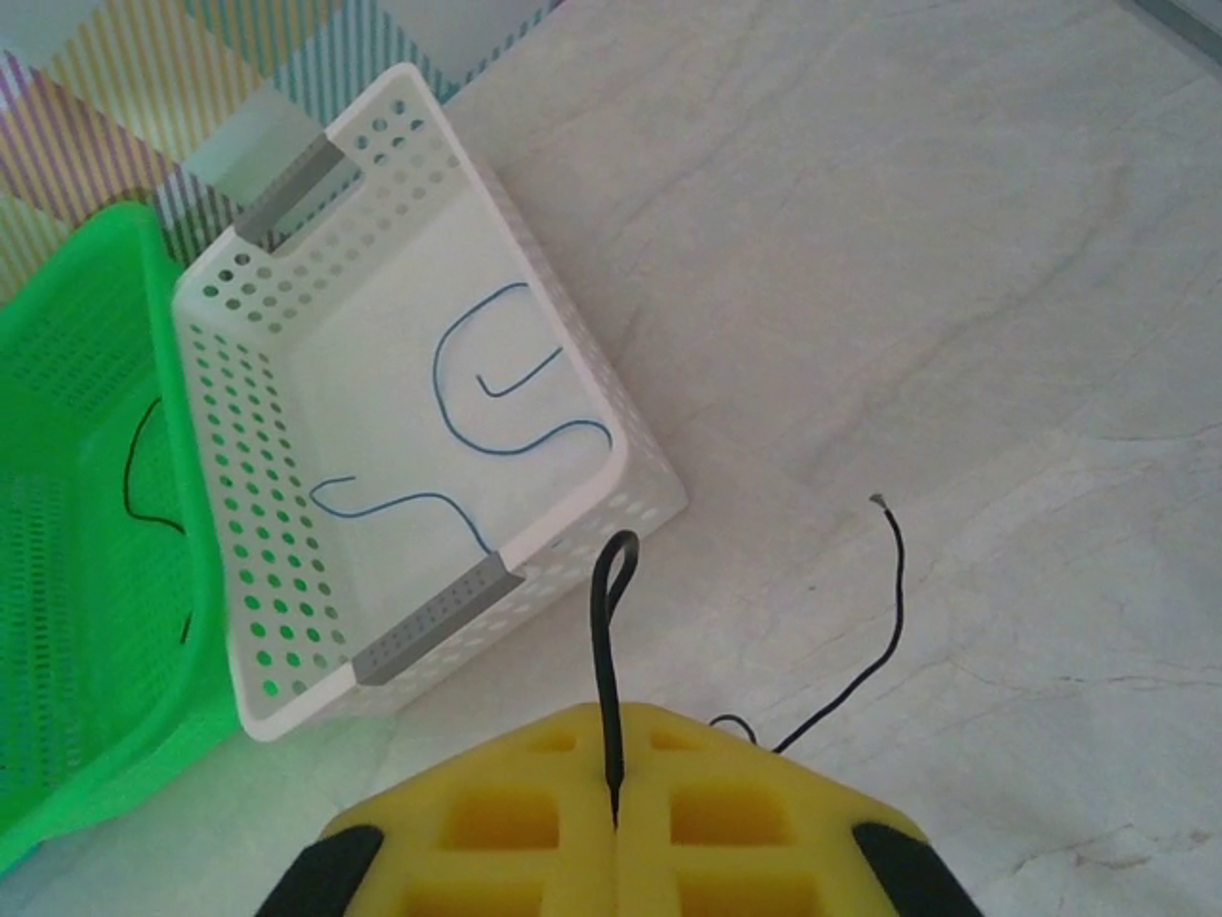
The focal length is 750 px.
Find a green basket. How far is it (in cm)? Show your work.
Pixel: (117, 696)
Opposite edges: (118, 205), (118, 812)
Size in pixels = 812 - 205 = 607 px
Real size ≈ 37.2 cm
Distance from the camera = focal length × real size / size in pixels = 750 × 37.2 / 607 = 46.0 cm
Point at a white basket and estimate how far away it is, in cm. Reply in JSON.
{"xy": [308, 342], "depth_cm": 50.2}
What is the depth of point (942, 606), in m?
0.276
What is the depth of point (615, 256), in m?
0.399
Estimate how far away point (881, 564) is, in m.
0.291
